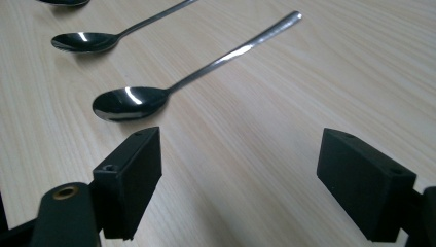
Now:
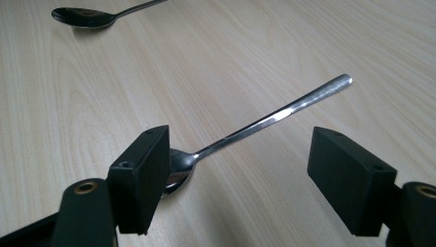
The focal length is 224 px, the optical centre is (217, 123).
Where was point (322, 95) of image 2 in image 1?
[277, 31]
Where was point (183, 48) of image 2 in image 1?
[153, 12]
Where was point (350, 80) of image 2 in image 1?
[299, 16]
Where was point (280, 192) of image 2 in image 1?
[244, 106]
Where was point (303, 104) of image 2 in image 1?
[261, 40]
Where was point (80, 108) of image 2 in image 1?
[65, 70]
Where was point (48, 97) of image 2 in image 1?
[35, 65]
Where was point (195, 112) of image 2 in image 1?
[167, 58]
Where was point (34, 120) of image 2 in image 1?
[24, 85]
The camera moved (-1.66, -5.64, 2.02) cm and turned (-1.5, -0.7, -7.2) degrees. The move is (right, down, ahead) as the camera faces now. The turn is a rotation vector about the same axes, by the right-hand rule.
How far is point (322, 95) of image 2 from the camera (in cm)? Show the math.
Match in image 1: (277, 31)
Lens distortion: small
With the camera's turn undone = (277, 31) rotated by (1.5, 0.7, 7.2) degrees = (292, 32)
Disparity in y = 32 − 95 = -63 px
Pixels from centre = 32 − 123 = -91 px
Depth = (focal length × move down − pixels from centre × move ahead) / disparity = (224 × (-5.64) − (-91) × 2.02) / (-63) = (-1263.36 − (-183.82)) / (-63) = -1079.54 / (-63) = 17.1 cm
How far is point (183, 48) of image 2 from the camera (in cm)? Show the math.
Match in image 1: (153, 12)
Lens distortion: small
With the camera's turn undone = (153, 12) rotated by (1.5, 0.7, 7.2) degrees = (170, -2)
Disparity in y = -2 − 48 = -50 px
Pixels from centre = -2 − 123 = -125 px
Depth = (focal length × move down − pixels from centre × move ahead) / disparity = (224 × (-5.64) − (-125) × 2.02) / (-50) = (-1263.36 − (-252.5)) / (-50) = -1010.86 / (-50) = 20.2 cm
